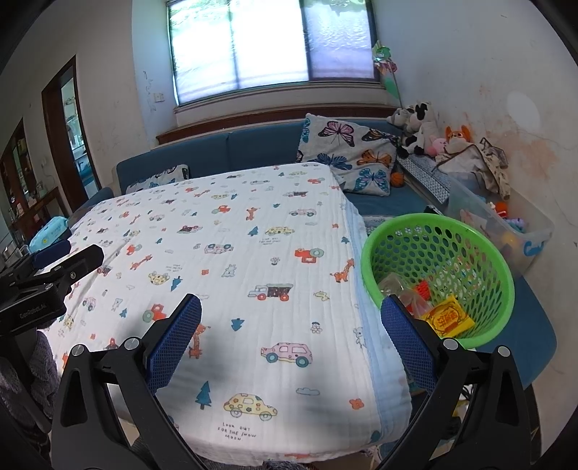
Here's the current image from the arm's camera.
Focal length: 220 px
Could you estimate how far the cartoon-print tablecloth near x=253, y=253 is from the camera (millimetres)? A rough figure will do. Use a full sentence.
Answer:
The depth of the cartoon-print tablecloth near x=253, y=253 is 348 mm.
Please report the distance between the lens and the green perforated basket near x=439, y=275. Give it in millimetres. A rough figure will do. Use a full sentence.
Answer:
Relative to the camera, the green perforated basket near x=439, y=275 sits at a depth of 396 mm.
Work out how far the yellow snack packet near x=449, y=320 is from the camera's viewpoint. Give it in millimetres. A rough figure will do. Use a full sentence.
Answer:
In this image, the depth of the yellow snack packet near x=449, y=320 is roughly 292 mm.
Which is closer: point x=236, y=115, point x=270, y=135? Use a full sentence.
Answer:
For point x=236, y=115 versus point x=270, y=135, closer to the camera is point x=270, y=135.
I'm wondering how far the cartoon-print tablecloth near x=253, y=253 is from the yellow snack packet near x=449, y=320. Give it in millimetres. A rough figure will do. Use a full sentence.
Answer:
A straight line from the yellow snack packet near x=449, y=320 to the cartoon-print tablecloth near x=253, y=253 would be 358 mm long.
